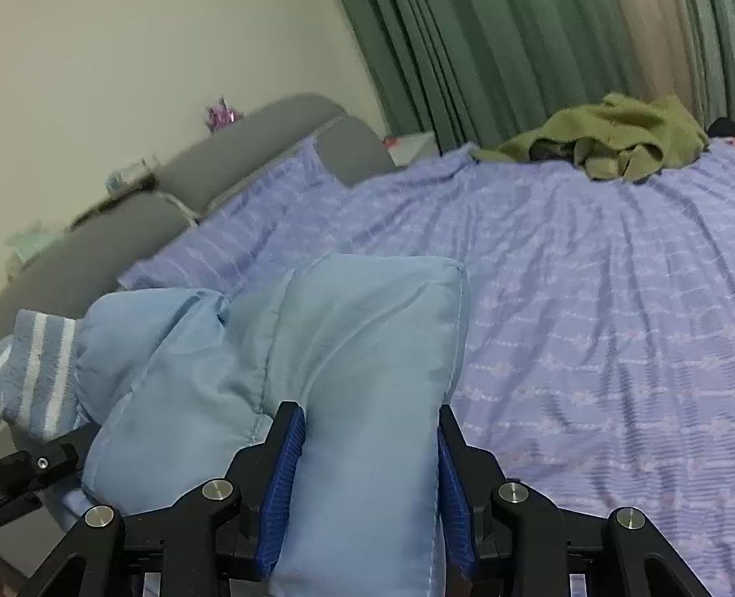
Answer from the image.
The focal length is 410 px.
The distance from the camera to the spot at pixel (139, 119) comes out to 3 feet.
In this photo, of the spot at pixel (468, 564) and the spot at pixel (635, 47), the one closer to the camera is the spot at pixel (468, 564).
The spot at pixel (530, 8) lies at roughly 5 feet from the camera.
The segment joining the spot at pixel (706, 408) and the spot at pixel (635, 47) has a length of 6 feet.
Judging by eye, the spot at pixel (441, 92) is 6 feet from the camera.
